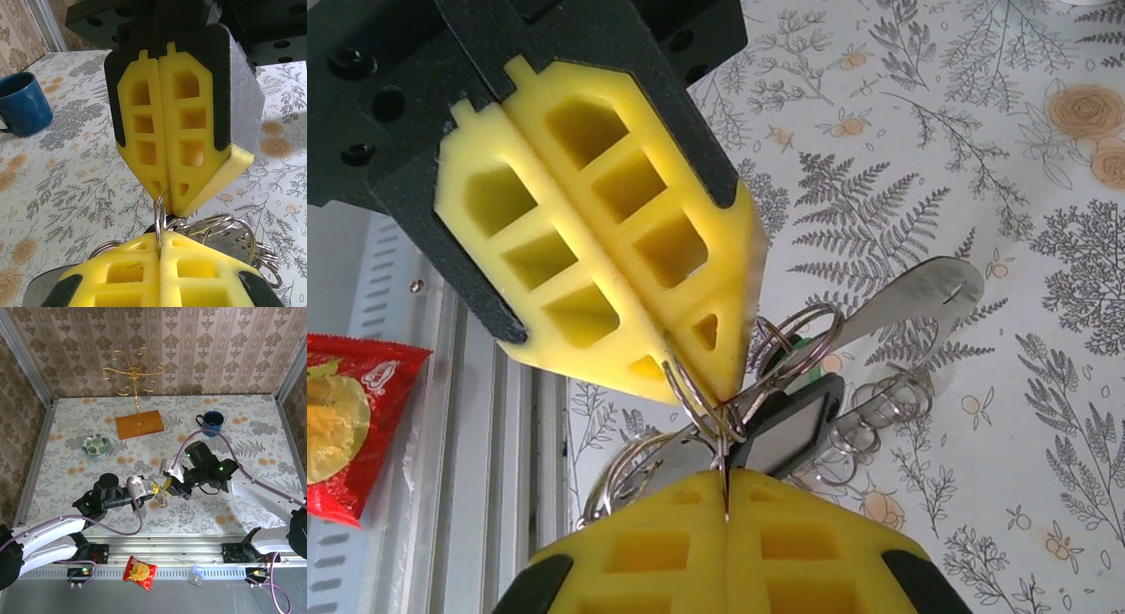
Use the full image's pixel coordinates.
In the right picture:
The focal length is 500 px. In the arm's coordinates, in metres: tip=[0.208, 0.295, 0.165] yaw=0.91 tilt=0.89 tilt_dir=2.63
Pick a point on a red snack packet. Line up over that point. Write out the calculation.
Red snack packet: at (346, 422)
Going straight down, the gripper lands at: (783, 522)
Offset right in the image ≈ -0.230 m
Offset up in the image ≈ 0.053 m
Image right, in the arm's axes = (cos(yaw), sin(yaw)) = (cos(0.91), sin(0.91)) = (0.614, 0.790)
Image up, in the arm's axes = (-sin(yaw), cos(yaw)) = (-0.790, 0.614)
Move = offset right · image right + offset up · image up = -0.230 · (0.614, 0.790) + 0.053 · (-0.790, 0.614) = (-0.183, -0.149) m
Goal = tip + move = (0.208, 0.295) + (-0.183, -0.149) = (0.025, 0.146) m
Length of the move = √((-0.183)² + (-0.149)²) = 0.236 m
Lined up before the move (within 0.02 m)? 0.236 ≥ 0.02, so no
